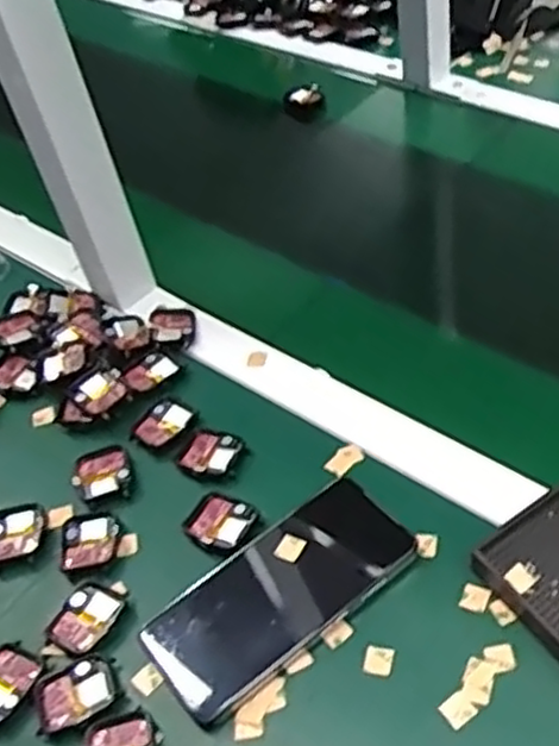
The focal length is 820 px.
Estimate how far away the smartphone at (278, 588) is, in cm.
49.8
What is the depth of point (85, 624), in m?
0.494
